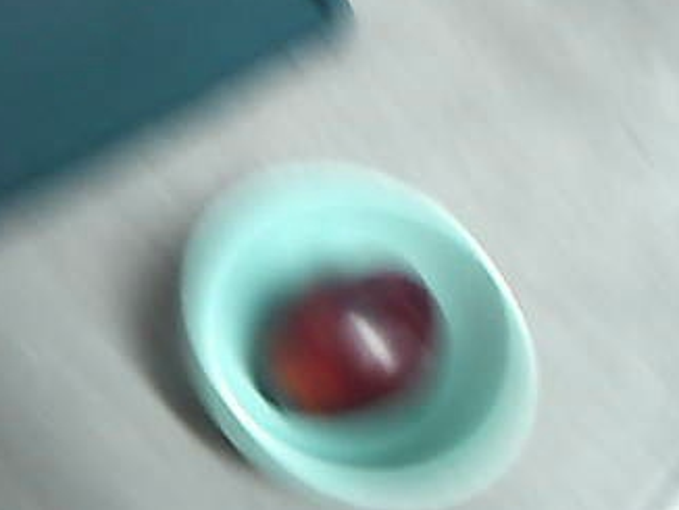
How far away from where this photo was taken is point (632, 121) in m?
0.510

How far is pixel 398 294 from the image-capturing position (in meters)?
0.327

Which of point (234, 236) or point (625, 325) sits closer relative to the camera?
point (234, 236)

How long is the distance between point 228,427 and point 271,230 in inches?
3.00

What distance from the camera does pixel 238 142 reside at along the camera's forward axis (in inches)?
16.00

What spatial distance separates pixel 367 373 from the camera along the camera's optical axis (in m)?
0.318

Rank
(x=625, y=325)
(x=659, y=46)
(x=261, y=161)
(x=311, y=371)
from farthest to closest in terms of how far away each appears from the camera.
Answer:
(x=659, y=46) → (x=625, y=325) → (x=261, y=161) → (x=311, y=371)

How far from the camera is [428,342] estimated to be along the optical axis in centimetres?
33.0

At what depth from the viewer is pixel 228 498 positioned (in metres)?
0.325

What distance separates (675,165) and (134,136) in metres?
0.281

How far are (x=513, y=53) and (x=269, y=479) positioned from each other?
273mm

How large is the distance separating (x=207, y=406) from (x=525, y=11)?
0.298 meters

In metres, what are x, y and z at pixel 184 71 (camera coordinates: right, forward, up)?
(-0.067, 0.410, 0.078)

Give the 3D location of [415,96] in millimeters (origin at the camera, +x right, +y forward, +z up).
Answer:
(35, 460, 74)

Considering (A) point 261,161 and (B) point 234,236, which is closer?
(B) point 234,236

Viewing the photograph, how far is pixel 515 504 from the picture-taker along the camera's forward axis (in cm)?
36.8

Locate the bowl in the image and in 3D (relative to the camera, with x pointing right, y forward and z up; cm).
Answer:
(482, 423), at (4.9, 32.3, -5.8)

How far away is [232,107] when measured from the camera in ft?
1.359
